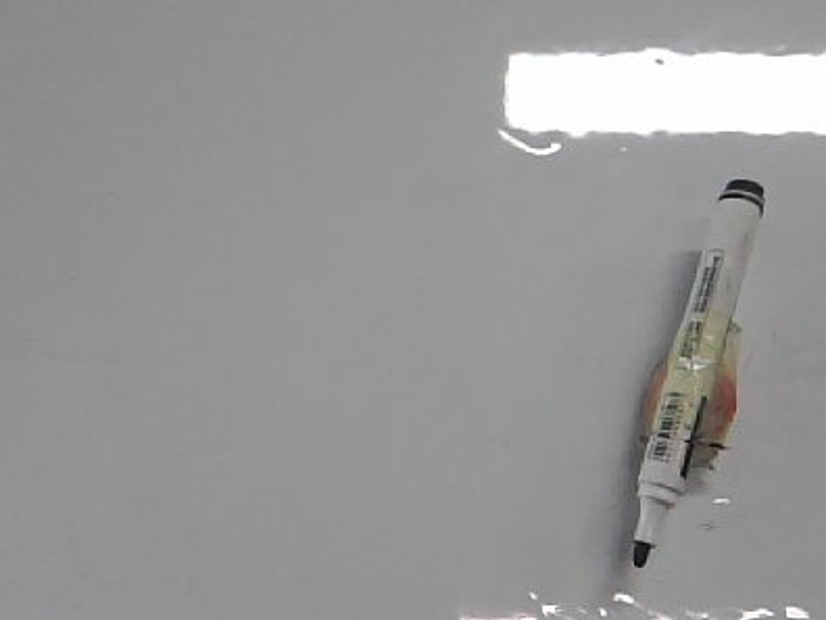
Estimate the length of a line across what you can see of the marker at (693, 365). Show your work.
Physical size ≈ 13.5 cm
Edge pixels: (635, 563), (749, 181)
Size in pixels = √((749 − 635)² + (563 − 181)²) = 399 px
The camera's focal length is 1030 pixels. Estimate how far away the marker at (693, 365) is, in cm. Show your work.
Depth = focal length × physical size / size in pixels = 1030 × 13.5 / 399 = 34.8 cm
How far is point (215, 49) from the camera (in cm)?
40.2
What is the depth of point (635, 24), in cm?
41.0
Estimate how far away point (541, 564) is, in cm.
34.6
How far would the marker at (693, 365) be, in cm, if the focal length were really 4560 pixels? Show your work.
Depth = focal length × physical size / size in pixels = 4560 × 13.5 / 399 = 154.3 cm
